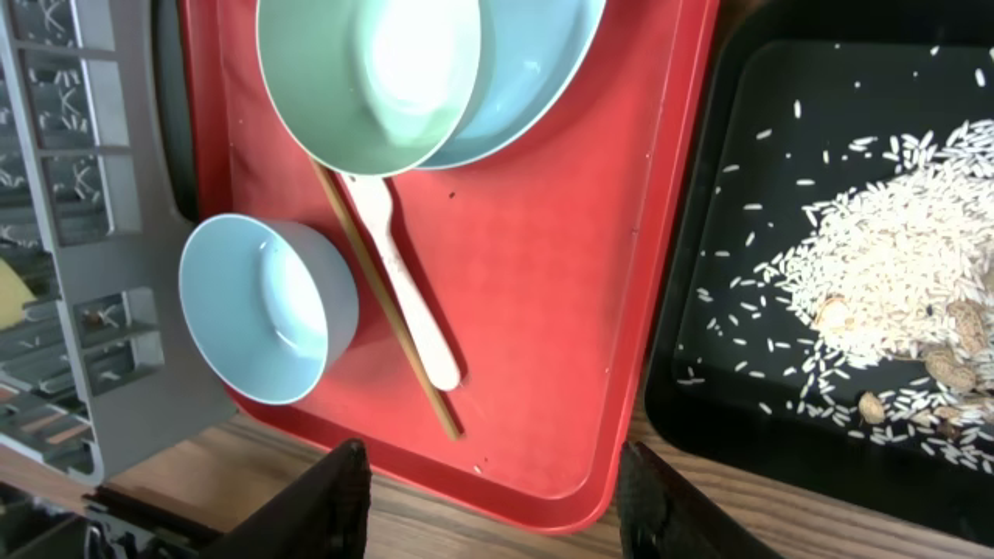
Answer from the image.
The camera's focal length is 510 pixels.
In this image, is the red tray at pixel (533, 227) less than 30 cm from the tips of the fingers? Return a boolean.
True
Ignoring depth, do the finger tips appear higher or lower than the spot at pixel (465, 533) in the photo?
Higher
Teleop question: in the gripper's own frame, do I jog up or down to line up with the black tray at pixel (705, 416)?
Down
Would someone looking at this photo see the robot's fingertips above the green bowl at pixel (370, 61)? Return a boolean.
False
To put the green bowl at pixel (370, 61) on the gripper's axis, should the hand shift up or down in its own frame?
Up
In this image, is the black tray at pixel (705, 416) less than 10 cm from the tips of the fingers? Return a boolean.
False
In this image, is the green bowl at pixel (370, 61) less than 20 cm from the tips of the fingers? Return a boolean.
False
